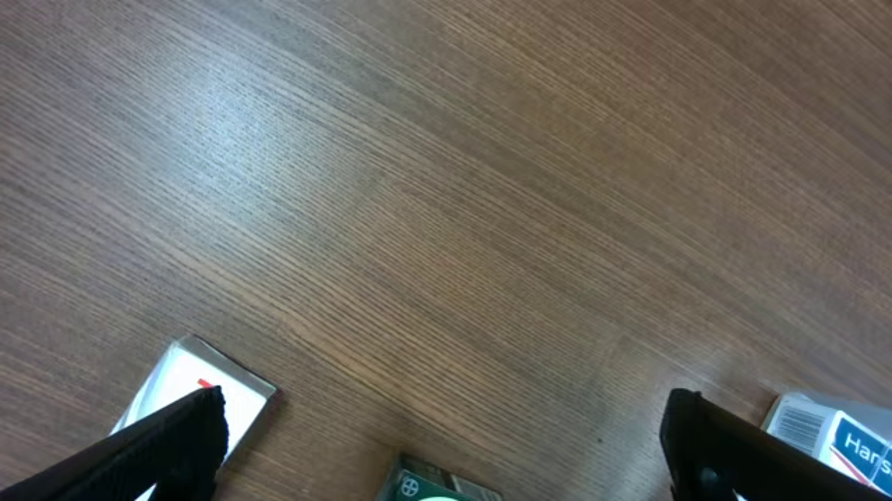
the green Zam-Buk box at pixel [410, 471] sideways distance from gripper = 1.7 centimetres left.
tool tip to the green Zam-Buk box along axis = 8.0 centimetres.
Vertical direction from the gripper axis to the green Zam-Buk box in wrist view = Down.
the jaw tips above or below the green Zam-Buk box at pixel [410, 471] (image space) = Above.
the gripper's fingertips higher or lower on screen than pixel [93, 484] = Higher.
